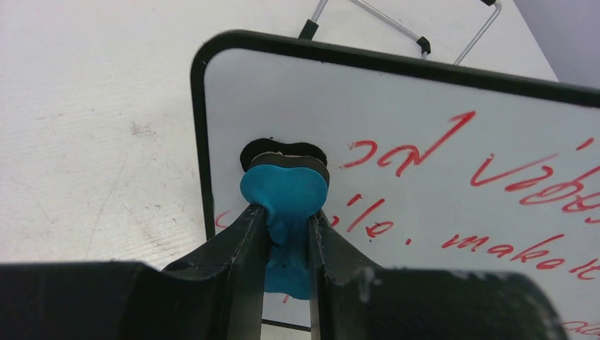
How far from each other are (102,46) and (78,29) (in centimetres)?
2.5

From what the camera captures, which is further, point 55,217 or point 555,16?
point 555,16

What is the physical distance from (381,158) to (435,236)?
0.057m

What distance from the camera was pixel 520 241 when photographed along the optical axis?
15.5 centimetres

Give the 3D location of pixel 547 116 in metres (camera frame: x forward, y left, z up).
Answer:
(0.115, -0.095, 0.022)

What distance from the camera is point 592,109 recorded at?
0.369 feet

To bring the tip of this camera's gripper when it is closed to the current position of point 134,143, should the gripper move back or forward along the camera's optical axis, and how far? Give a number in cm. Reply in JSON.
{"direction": "forward", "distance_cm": 10.5}

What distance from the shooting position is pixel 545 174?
0.428 ft

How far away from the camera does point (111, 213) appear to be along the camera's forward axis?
23.3cm

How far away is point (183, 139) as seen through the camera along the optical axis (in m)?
0.268

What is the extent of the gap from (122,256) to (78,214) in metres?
0.046

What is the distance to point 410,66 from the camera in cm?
10.8

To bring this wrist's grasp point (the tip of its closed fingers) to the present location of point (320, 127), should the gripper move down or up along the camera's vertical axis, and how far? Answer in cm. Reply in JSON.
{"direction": "up", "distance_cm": 3.6}

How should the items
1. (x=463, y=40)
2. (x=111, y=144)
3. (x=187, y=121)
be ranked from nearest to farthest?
(x=111, y=144)
(x=187, y=121)
(x=463, y=40)

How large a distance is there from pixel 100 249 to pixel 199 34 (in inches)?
8.52

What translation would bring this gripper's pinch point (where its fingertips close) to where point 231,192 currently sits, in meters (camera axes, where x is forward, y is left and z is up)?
(0.000, 0.027, 0.008)

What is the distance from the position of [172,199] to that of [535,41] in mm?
614

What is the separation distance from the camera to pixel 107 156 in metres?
0.244

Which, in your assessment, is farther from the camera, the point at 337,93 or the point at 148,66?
the point at 148,66

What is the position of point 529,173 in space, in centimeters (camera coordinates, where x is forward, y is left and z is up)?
(13.1, -10.0, 0.0)

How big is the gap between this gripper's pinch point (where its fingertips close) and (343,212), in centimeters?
2.8

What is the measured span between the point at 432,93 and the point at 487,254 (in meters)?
0.100

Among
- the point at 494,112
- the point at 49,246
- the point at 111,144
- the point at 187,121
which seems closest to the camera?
the point at 494,112

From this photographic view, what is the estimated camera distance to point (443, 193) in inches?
5.52

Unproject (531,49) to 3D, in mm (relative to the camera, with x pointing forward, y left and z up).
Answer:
(495, -381, 204)

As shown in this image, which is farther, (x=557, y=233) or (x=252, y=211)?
(x=557, y=233)

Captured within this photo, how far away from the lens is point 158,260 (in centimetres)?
23.4
